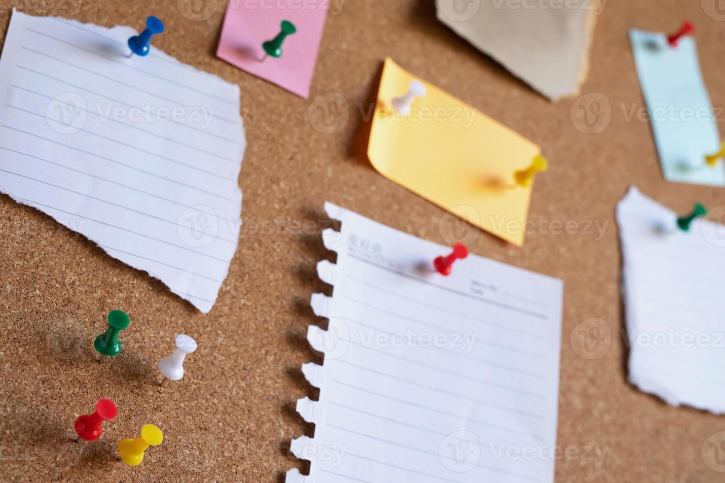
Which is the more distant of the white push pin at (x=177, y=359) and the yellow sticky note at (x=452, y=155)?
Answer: The yellow sticky note is the more distant one.
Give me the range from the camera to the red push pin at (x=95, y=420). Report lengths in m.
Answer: The red push pin at (x=95, y=420) sits about 0.28 metres away.
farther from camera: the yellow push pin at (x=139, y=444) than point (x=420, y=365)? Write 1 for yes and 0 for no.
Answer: 0
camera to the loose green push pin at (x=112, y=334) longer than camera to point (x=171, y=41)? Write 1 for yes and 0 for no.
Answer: 0
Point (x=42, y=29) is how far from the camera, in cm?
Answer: The camera is 31 centimetres from point (x=42, y=29).
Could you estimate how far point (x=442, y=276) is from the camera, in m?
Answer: Estimated at 0.34 metres.
